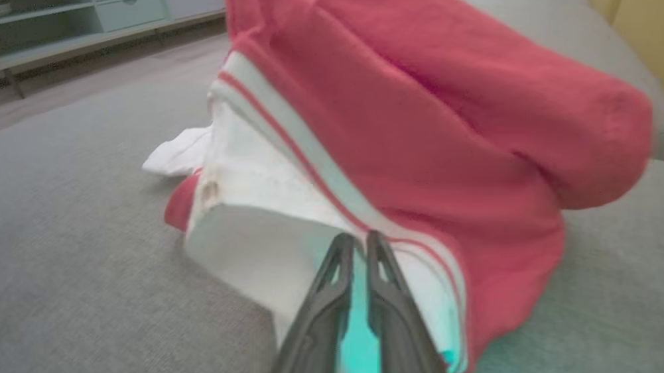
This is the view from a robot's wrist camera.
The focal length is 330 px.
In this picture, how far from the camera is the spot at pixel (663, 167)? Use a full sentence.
From where the picture was taken, the spot at pixel (663, 167) is about 226 millimeters away.

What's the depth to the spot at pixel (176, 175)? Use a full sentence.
The spot at pixel (176, 175) sits 230 millimeters from the camera.

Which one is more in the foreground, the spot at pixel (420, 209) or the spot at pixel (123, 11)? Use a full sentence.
Comparing the spot at pixel (420, 209) with the spot at pixel (123, 11), the nearer to the camera is the spot at pixel (420, 209).

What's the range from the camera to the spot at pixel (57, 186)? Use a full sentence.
By my estimate, the spot at pixel (57, 186) is 247 millimeters from the camera.

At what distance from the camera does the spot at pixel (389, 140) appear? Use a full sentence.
In this image, the depth of the spot at pixel (389, 140) is roughly 138 millimeters.

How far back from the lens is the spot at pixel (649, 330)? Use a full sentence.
Measured from the camera, the spot at pixel (649, 330) is 115 millimeters away.

